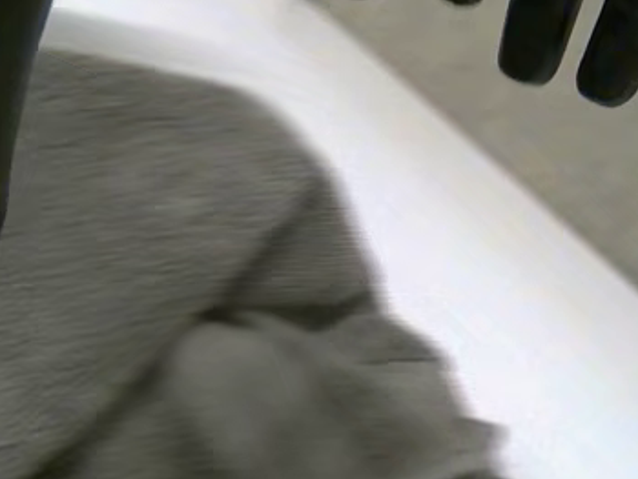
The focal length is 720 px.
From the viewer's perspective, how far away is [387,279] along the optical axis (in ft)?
1.531

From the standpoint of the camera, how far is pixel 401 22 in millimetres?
864

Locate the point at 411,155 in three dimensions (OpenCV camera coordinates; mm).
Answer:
(86, -78, 673)

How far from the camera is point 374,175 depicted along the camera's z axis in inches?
23.47

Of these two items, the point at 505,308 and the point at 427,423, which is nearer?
the point at 427,423

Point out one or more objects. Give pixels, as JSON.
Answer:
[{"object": "towel", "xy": [150, 366]}]

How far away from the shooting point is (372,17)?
2.939 ft

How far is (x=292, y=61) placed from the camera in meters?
0.747

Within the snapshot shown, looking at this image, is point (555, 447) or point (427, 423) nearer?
point (427, 423)

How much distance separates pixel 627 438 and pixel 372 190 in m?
0.256

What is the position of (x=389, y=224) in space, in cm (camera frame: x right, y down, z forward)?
(5.2, -1.1, 53.5)

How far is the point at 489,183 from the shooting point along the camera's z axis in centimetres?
71.2

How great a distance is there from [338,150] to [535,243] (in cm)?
19.4

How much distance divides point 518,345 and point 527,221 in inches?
8.84

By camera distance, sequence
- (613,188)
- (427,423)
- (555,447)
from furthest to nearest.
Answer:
(613,188) > (555,447) > (427,423)

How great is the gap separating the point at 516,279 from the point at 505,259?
27 mm

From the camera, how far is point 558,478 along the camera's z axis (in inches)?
15.25

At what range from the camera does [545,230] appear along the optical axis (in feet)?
2.211
